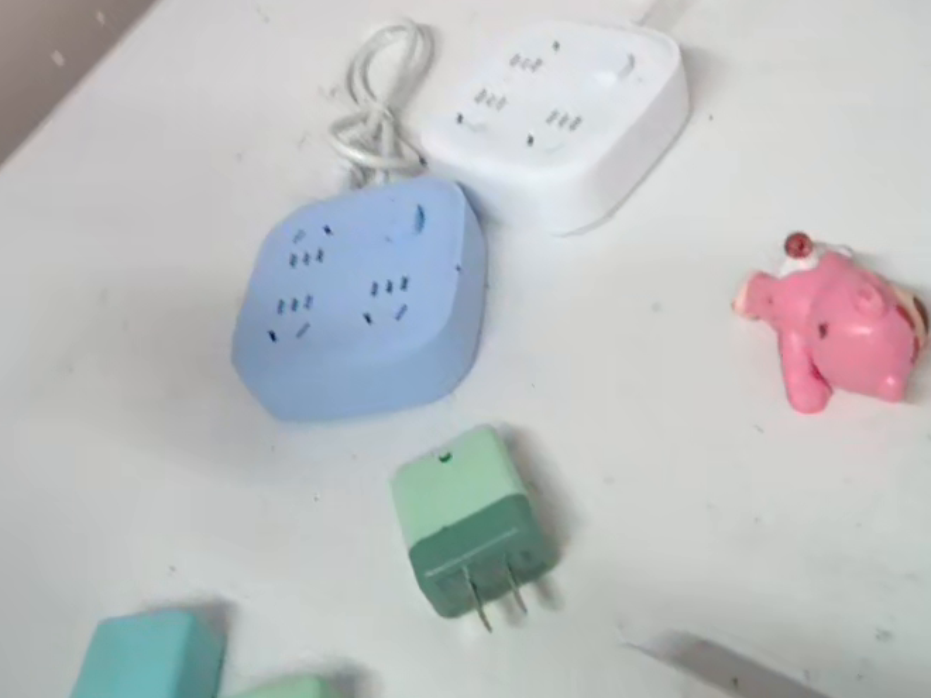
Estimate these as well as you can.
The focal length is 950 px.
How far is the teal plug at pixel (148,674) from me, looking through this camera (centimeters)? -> 30.2cm.
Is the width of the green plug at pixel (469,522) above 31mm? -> Yes.
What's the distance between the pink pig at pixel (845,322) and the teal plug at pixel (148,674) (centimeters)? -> 23.9cm.
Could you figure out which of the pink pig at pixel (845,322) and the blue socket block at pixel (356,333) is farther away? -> The blue socket block.
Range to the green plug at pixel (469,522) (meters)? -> 0.293m.
